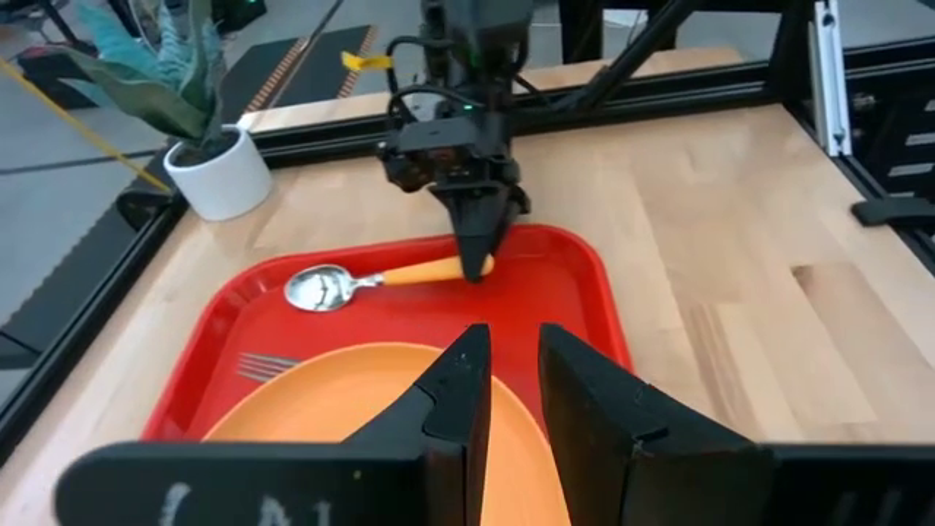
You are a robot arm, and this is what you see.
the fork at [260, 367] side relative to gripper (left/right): left
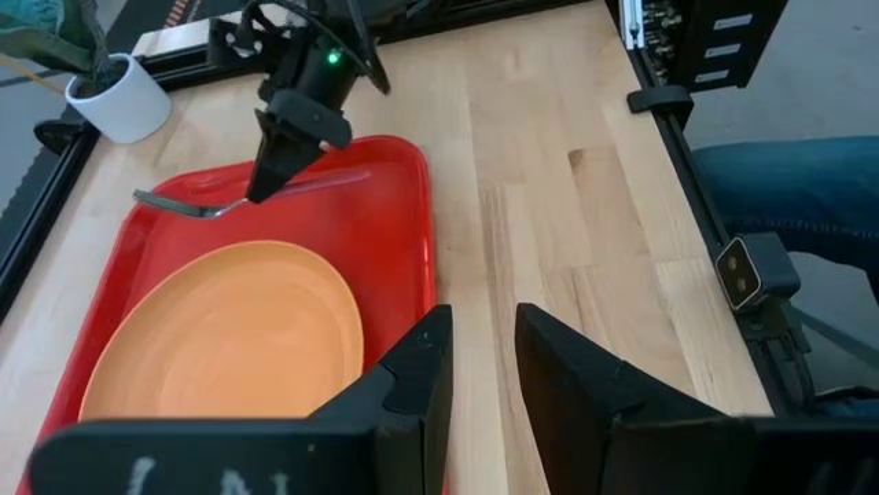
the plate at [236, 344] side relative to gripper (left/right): left
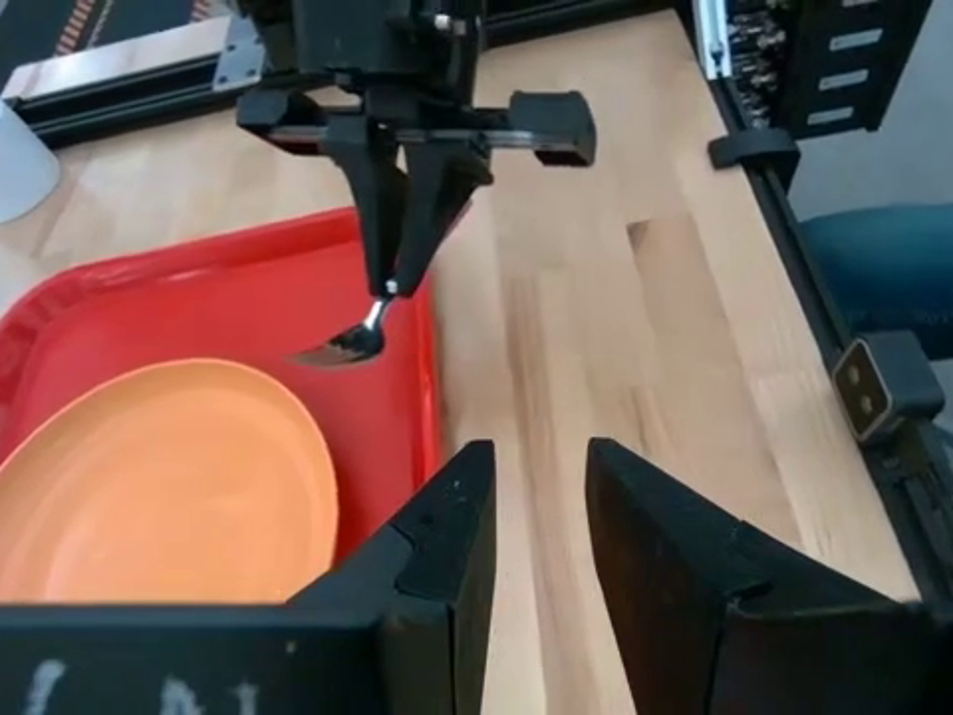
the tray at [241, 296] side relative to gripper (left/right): left
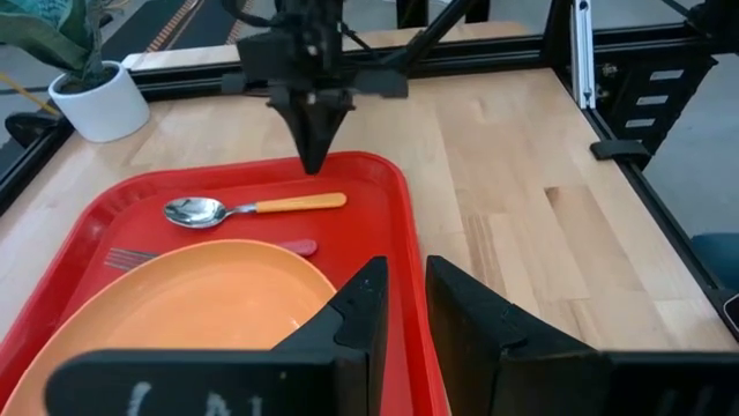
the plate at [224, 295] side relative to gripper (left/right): left
